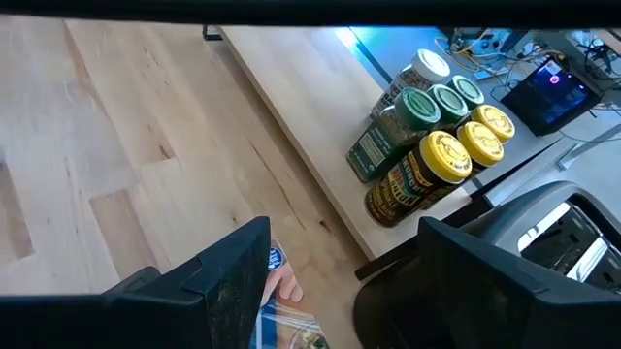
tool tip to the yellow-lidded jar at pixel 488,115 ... 303 millimetres
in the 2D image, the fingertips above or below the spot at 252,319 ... above
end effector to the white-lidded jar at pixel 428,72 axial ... 273 millimetres
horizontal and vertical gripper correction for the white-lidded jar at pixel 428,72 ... 114 millimetres right; 42 millimetres up
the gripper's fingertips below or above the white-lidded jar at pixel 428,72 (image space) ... below
